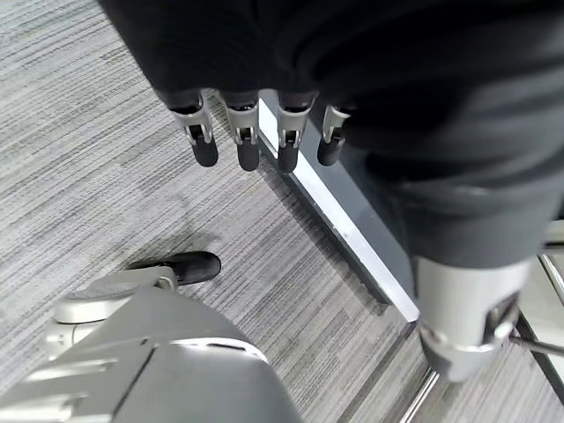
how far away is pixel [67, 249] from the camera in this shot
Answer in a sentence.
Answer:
The distance from the camera to pixel [67, 249] is 52.1 cm.
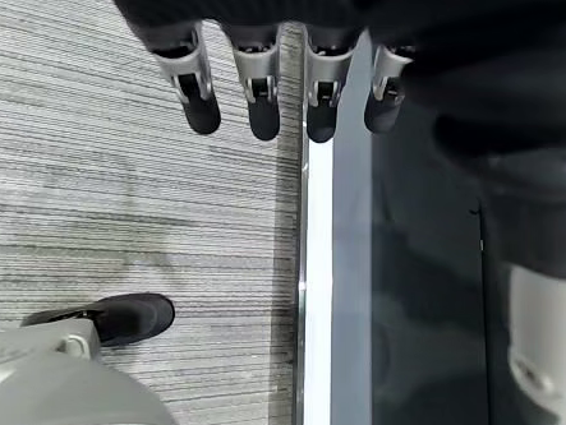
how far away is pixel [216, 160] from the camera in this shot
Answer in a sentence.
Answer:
The distance from the camera to pixel [216, 160] is 66.9 cm.
